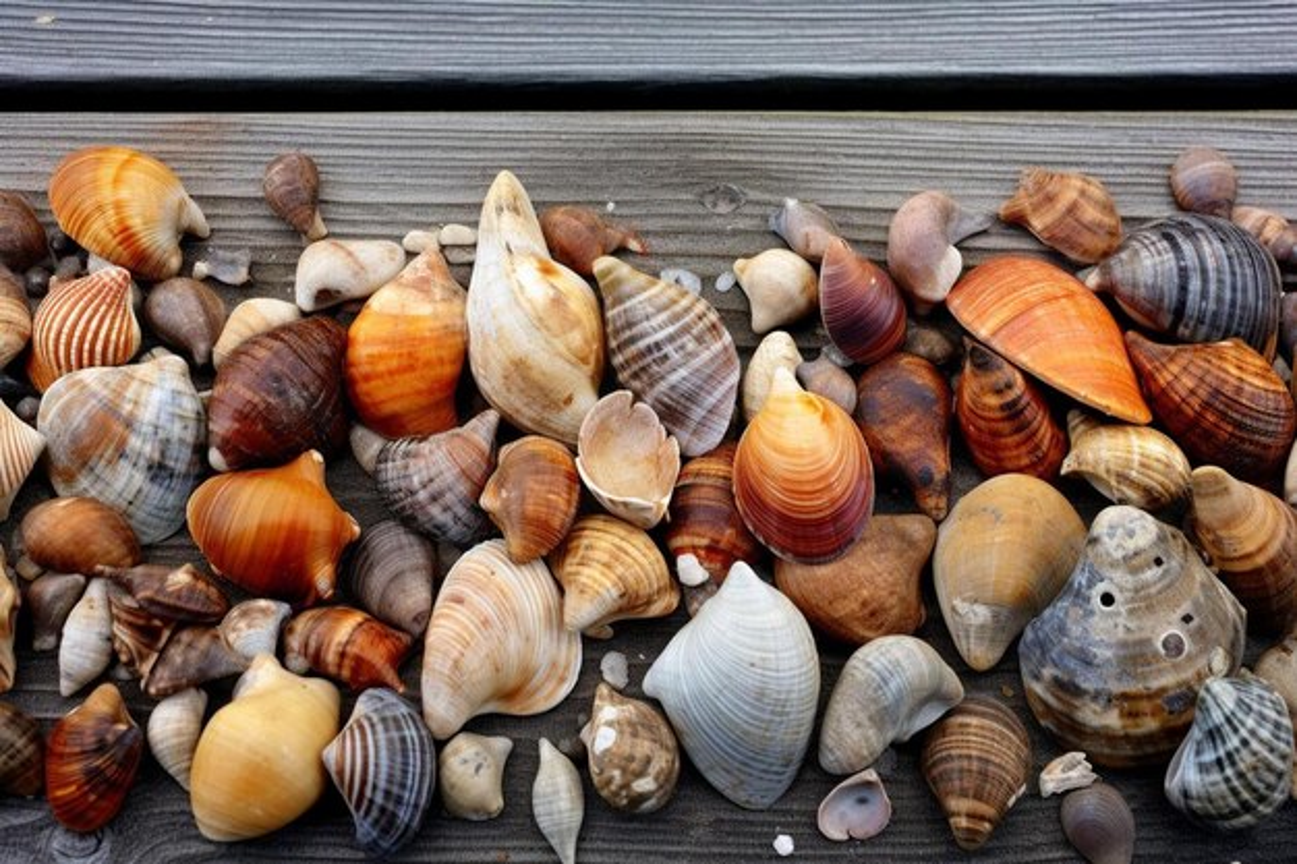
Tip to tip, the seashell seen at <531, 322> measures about 66 mm.
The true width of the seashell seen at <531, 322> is 32 mm.
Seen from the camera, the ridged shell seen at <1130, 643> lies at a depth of 362 mm.
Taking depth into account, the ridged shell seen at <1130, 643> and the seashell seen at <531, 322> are 155 mm apart.
